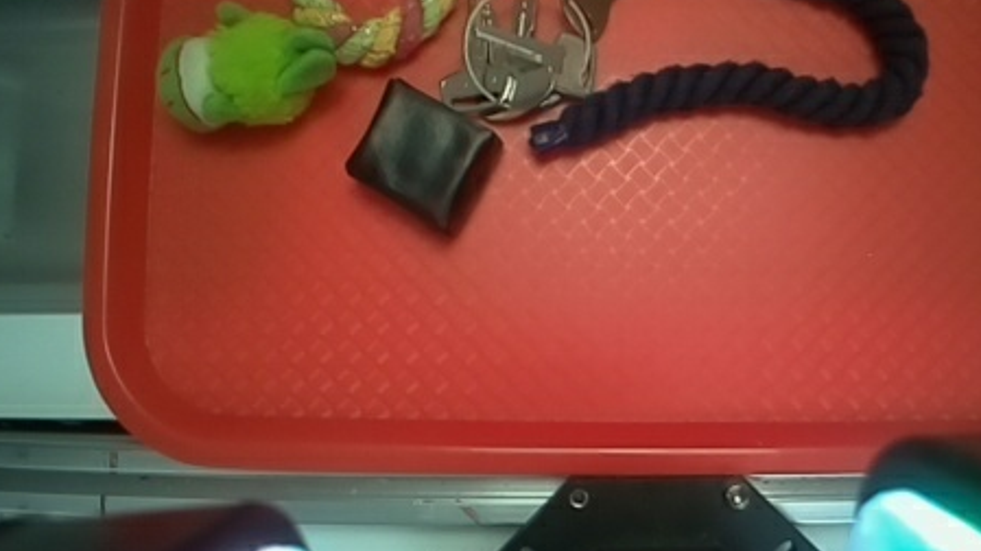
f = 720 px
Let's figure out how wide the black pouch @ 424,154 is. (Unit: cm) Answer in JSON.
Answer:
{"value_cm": 4.6}
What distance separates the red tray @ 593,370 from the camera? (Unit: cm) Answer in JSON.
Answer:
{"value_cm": 28.4}
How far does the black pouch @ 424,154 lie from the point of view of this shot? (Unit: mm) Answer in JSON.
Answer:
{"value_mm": 268}
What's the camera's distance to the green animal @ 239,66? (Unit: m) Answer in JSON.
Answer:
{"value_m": 0.263}
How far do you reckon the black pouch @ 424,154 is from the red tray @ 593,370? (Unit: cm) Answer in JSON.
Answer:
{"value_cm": 10.4}
